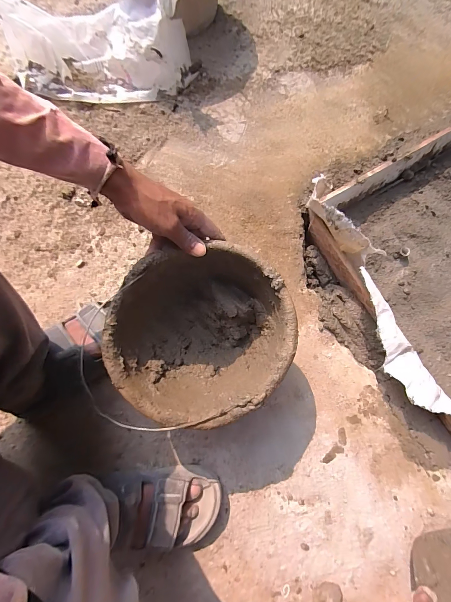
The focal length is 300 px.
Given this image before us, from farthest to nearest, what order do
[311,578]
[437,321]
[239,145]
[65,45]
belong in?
[65,45]
[239,145]
[437,321]
[311,578]

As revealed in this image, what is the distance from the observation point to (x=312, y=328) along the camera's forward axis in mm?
522

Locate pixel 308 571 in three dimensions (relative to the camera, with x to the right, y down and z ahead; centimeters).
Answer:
(13.3, 41.7, 44.6)

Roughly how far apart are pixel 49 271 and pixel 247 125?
0.477 m

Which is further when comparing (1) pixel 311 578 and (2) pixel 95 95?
(2) pixel 95 95

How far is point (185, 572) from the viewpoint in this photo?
1.585 feet

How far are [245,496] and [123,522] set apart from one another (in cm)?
18.0

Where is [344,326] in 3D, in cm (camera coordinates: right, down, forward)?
(22.1, 4.5, 51.5)

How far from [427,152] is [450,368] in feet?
1.448

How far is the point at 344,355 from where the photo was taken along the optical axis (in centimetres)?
50.6

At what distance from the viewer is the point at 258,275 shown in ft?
1.348

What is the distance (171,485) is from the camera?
1.494ft

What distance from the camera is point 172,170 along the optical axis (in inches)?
24.49

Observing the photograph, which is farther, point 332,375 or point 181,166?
point 181,166

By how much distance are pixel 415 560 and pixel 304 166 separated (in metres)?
0.684

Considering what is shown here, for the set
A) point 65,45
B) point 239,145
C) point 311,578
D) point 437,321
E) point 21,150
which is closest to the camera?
point 21,150

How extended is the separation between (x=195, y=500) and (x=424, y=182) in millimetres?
740

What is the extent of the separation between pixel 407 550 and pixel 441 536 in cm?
5.7

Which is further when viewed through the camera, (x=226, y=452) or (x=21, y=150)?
(x=226, y=452)

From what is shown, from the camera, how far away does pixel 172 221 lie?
35.6 centimetres

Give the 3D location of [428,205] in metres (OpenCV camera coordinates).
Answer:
(0.436, -0.204, 0.577)

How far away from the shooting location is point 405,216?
0.583m

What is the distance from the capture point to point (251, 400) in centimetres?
36.4
